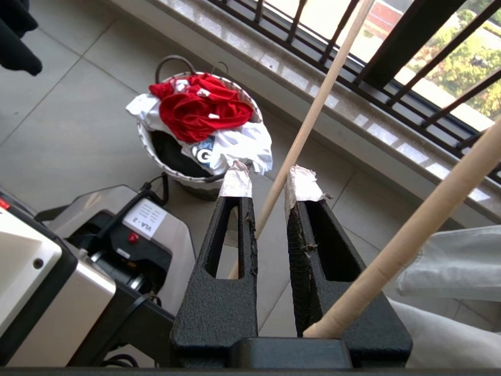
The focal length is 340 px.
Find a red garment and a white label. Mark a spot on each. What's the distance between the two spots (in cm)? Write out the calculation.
Red garment: pixel (186, 107), depth ≈ 94.0 cm
White label: pixel (146, 214), depth ≈ 102.8 cm
Offset across the image ≈ 33.0 cm
Depth offset = 102.8 - 94.0 = 8.8 cm
Distance = √(offset across the image² + depth offset²) = √(33.0² + 8.8²) = 34.2 cm
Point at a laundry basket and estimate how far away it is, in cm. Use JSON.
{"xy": [202, 187], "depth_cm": 103.9}
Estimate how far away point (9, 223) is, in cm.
34.9
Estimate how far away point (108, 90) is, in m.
1.377
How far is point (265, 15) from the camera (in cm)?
110.3
